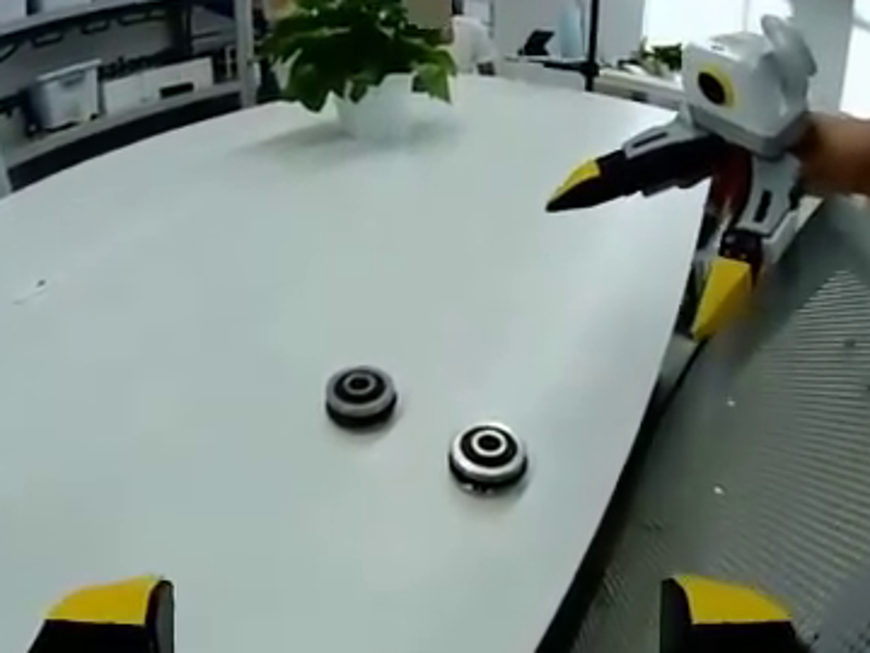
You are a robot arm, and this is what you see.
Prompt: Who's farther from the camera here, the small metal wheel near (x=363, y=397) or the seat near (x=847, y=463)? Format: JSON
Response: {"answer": "small metal wheel"}

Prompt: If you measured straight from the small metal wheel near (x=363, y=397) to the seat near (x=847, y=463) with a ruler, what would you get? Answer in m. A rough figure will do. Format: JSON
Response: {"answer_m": 0.26}

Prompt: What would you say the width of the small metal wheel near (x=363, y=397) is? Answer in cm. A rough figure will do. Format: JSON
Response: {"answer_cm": 4}

